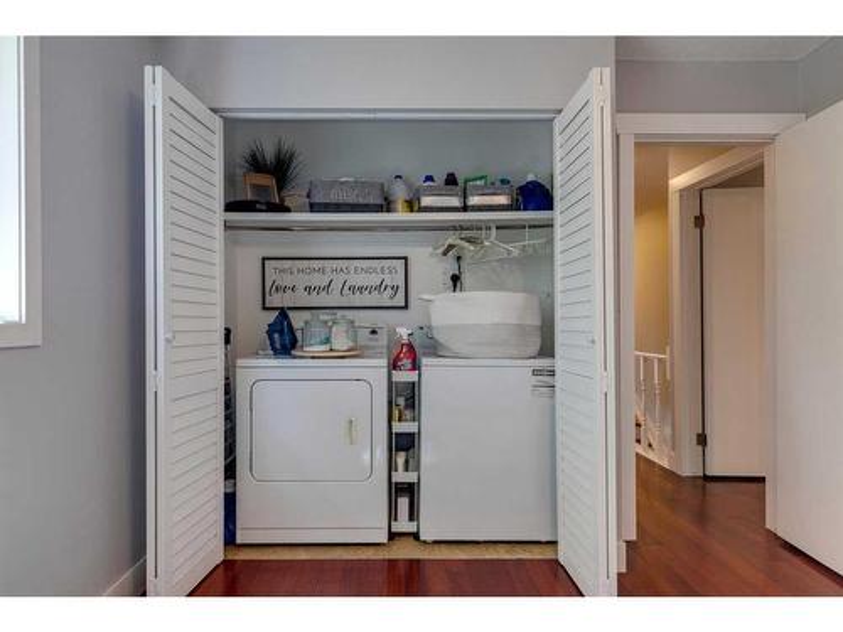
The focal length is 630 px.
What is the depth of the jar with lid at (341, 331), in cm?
302.0
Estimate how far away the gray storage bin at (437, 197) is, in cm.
305.7
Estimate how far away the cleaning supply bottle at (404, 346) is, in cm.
303.3
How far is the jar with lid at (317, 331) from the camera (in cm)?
300.6
